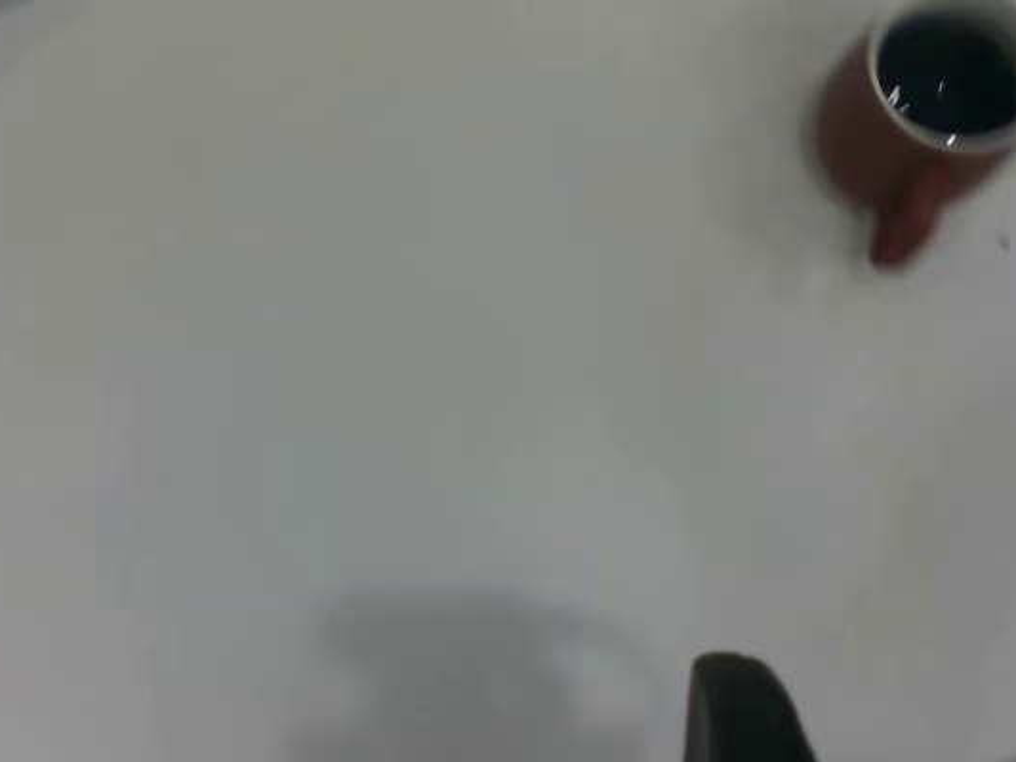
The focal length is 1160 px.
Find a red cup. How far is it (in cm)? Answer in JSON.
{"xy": [891, 162], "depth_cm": 52.4}
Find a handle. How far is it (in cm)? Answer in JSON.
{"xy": [908, 220], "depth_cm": 53.7}
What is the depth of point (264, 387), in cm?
59.4
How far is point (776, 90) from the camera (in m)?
0.595
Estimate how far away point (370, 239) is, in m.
0.598
